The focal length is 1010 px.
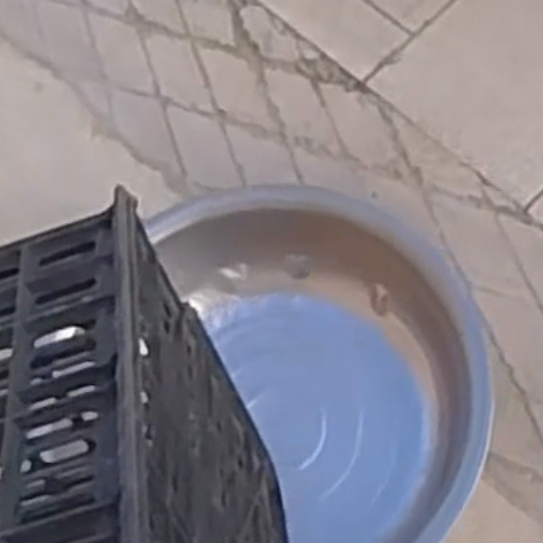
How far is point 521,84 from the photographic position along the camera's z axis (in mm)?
1518

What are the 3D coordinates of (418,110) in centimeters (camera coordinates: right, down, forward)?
(21.7, -23.6, 151.3)

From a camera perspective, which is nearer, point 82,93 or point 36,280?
point 36,280

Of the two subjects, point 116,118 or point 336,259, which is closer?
point 336,259

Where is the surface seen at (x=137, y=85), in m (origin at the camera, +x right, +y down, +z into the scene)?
(-0.215, -0.295, 1.665)

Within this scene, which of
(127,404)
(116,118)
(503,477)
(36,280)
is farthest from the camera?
(116,118)

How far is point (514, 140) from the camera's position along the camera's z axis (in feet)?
4.812

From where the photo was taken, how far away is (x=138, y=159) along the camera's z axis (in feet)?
5.284

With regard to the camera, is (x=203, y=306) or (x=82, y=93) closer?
(x=203, y=306)

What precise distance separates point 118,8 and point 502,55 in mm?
631

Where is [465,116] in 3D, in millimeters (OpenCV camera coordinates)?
(283, -225, 1497)

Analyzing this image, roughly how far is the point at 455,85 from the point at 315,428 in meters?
0.552

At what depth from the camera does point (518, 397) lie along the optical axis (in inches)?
52.49

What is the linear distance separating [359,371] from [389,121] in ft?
1.249

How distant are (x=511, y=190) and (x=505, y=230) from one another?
66mm

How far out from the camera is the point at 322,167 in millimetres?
1516

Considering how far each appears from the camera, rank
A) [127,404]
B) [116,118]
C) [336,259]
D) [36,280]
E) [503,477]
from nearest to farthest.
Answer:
[127,404]
[36,280]
[503,477]
[336,259]
[116,118]

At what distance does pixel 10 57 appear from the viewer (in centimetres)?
179.6

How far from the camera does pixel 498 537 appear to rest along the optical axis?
1.268 m

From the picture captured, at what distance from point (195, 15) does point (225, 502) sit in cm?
112.9

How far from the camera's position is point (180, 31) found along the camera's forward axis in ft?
5.466

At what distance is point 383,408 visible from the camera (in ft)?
4.524

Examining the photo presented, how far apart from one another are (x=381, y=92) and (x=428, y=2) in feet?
0.586
